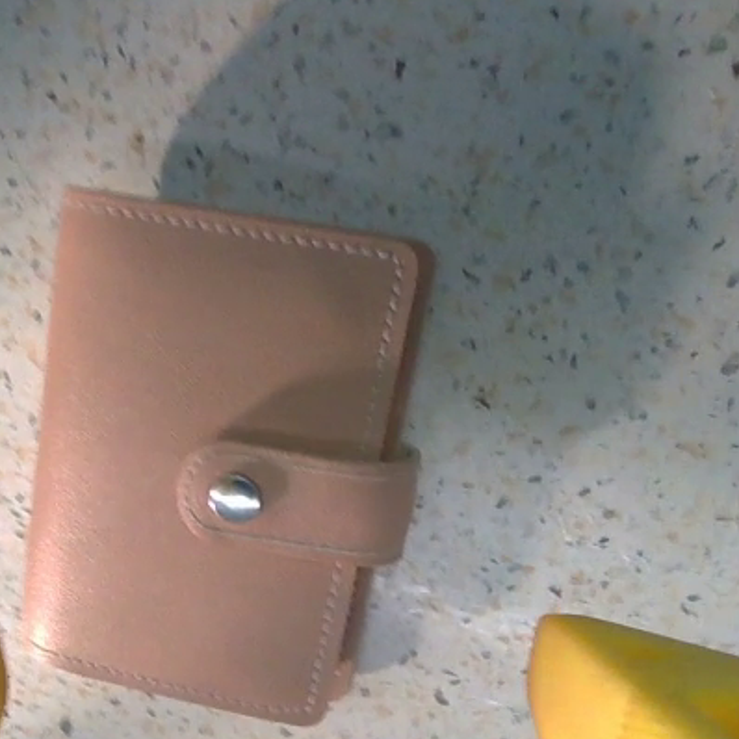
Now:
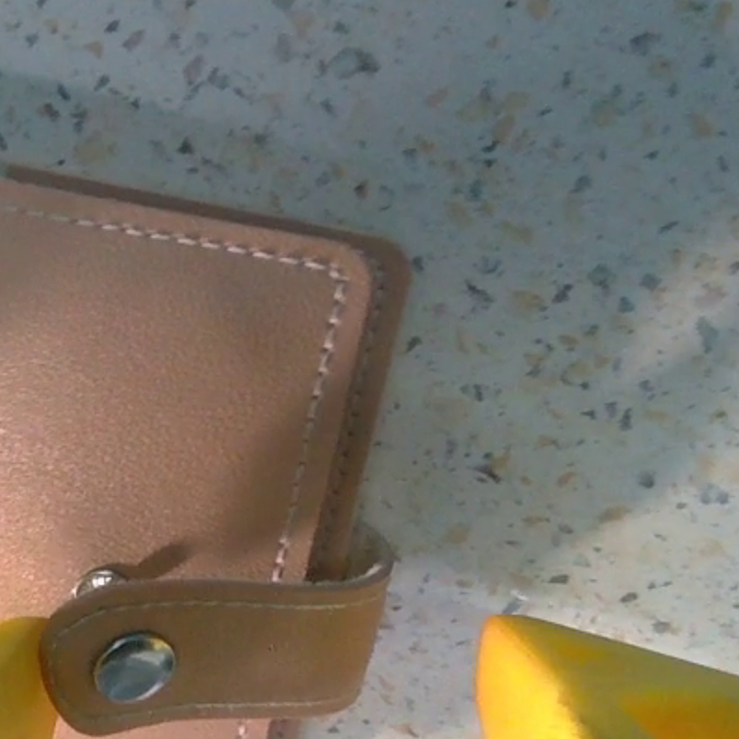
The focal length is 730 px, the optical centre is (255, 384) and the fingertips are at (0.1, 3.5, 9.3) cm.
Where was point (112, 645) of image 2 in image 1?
[222, 479]
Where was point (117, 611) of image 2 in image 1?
[228, 457]
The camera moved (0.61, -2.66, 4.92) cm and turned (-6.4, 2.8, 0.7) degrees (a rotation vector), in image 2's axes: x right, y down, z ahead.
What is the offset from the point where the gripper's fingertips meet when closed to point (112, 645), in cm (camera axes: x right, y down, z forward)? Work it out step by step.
Same point in image 1: (222, 479)
Lens distortion: small
With the camera's turn undone = (222, 479) rotated by (6.4, -2.8, -0.7) degrees = (187, 398)
Parallax in y = 398 − 645 = -247 px
Pixels from centre = 398 − 384 = 14 px
Depth = (focal length × move down − pixels from centre × move ahead) / parallax = (730 × (-2.66) − 14 × 4.92) / (-247) = (-1941.8 − 68.88) / (-247) = -2010.68 / (-247) = 8.1 cm
Right of the camera = (x − centre x) × depth / focal length = (112 − 255) × 8.1 / 730 = -1.6 cm
Down from the camera = (y − centre y) × depth / focal length = (645 − 384) × 8.1 / 730 = 2.9 cm
From the fingertips = (right, down, depth) − fingertips = (-1.6, 2.9, 8.1) − (0.1, 3.5, 9.3) = (-1.7, -0.6, -1.2) cm
If I closed now, would that point be between the fingertips? maybe
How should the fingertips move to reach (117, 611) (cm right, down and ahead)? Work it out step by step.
Same point in image 1: (228, 457)
Lens distortion: small
With the camera's turn undone = (228, 457) rotated by (6.4, -2.8, -0.7) degrees = (193, 376)
Parallax in y = 376 − 611 = -235 px
Pixels from centre = 376 − 384 = -8 px
Depth = (focal length × move down − pixels from centre × move ahead) / parallax = (730 × (-2.66) − (-8) × 4.92) / (-235) = (-1941.8 − (-39.36)) / (-235) = -1902.44 / (-235) = 8.1 cm
Right of the camera = (x − centre x) × depth / focal length = (117 − 255) × 8.1 / 730 = -1.5 cm
Down from the camera = (y − centre y) × depth / focal length = (611 − 384) × 8.1 / 730 = 2.5 cm
From the fingertips = (right, down, depth) − fingertips = (-1.5, 2.5, 8.1) − (0.1, 3.5, 9.3) = (-1.6, -1.0, -1.2) cm
If I closed now, would that point be between the fingertips? maybe
